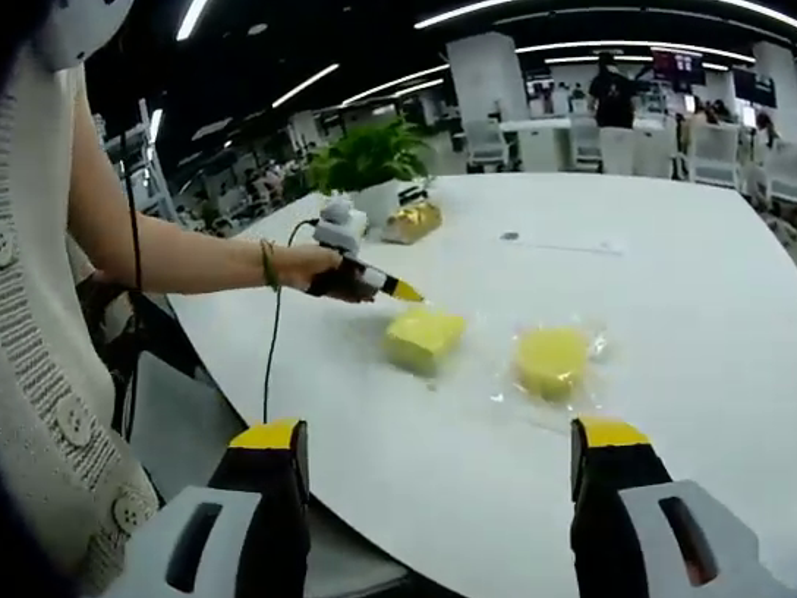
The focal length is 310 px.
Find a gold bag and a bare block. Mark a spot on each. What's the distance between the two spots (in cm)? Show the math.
Gold bag: pixel (412, 217), depth ≈ 74.6 cm
Bare block: pixel (424, 337), depth ≈ 38.1 cm
Gap across the image ≈ 24.0 cm
Depth gap = 74.6 - 38.1 = 36.5 cm
Straight-line distance = √(gap across the image² + depth gap²) = √(24.0² + 36.5²) = 43.7 cm
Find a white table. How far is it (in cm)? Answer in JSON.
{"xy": [701, 323], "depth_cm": 31.8}
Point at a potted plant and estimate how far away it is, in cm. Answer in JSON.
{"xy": [367, 159], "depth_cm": 77.7}
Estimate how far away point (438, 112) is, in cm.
491.3
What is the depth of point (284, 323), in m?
0.572
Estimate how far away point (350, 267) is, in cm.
41.4
